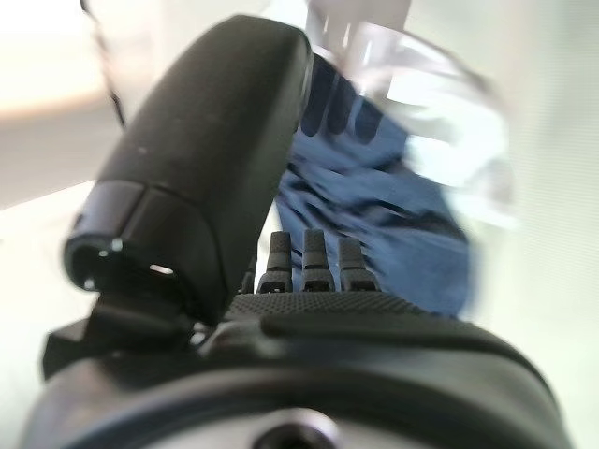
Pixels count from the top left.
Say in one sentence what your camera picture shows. A black robotic gripper is seen up close, with a crumpled blue cloth and a shiny, transparent item on a pale surface beyond it.
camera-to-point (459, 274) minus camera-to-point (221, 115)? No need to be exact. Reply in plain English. Point (459, 274) is farther by 252 millimetres.
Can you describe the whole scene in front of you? My black gripper fills the lower and left parts of the view, with a thick dark finger on the left and ridged black tips near the middle. Beyond it, a wrinkled blue fabric lies on a pale surface, next to something clear and shiny that looks like plastic. The background is bright and blurry, with a thin dark cord-like shape at the upper left.
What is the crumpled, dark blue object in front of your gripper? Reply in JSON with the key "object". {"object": "cloth"}
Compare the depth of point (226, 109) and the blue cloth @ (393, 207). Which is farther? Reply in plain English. The blue cloth @ (393, 207) is deeper.
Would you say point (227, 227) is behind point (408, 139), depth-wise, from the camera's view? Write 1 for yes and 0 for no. 0
